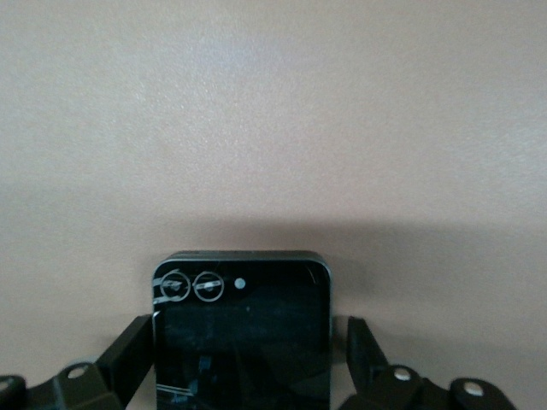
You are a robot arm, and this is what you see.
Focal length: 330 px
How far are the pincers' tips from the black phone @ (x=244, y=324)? 1.5 in, roughly.
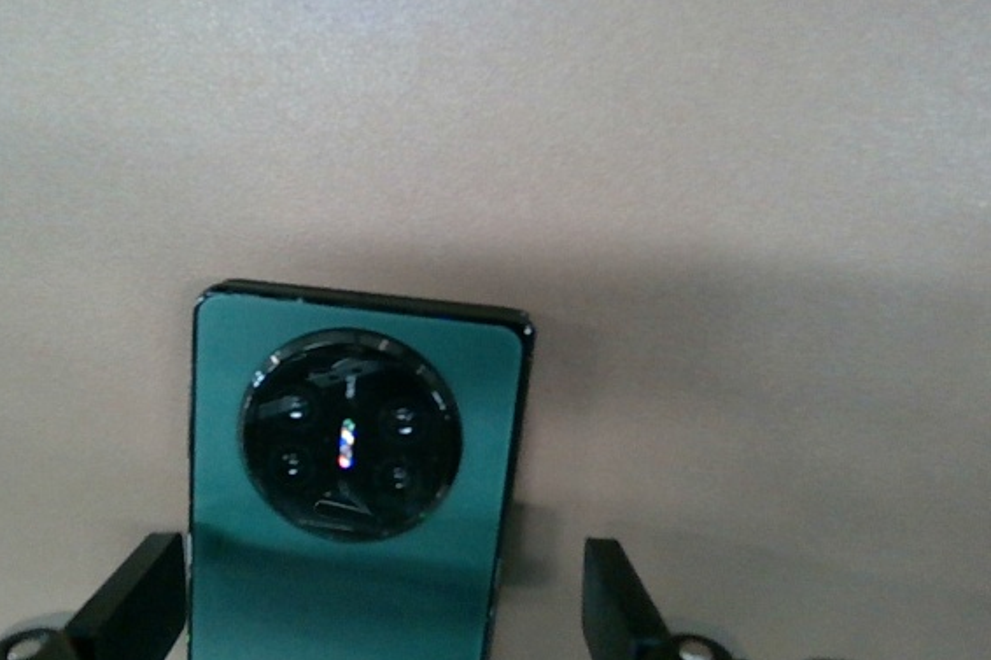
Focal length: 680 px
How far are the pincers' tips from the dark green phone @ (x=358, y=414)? 1.8 in, roughly.
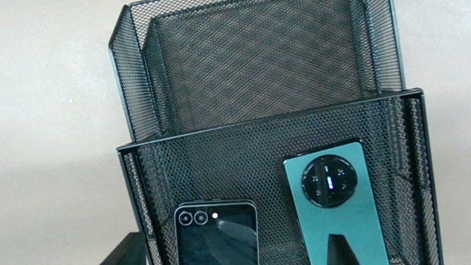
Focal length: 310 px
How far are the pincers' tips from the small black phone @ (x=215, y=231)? 4.6 in, roughly.
